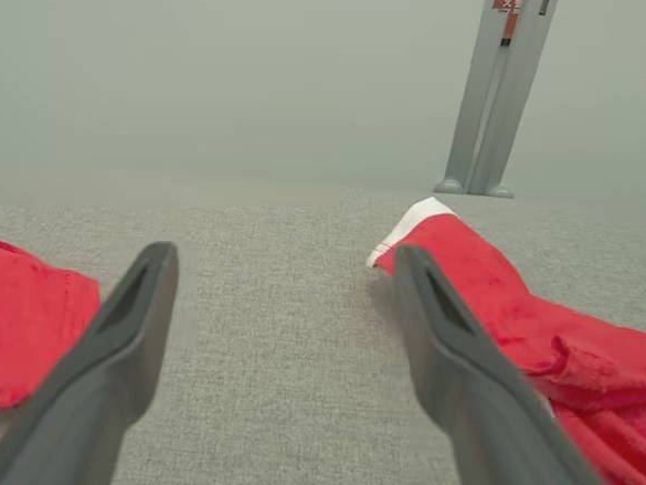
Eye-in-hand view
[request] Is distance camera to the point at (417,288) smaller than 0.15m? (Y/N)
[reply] Y
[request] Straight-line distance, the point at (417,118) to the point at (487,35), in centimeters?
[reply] 12.7cm
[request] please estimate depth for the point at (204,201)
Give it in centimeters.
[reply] It's about 40.0cm away.
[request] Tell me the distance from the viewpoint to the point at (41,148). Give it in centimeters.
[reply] 72.9cm, roughly.
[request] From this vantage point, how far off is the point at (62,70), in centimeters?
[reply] I'd say 67.2cm.
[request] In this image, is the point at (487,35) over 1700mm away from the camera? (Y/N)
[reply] N
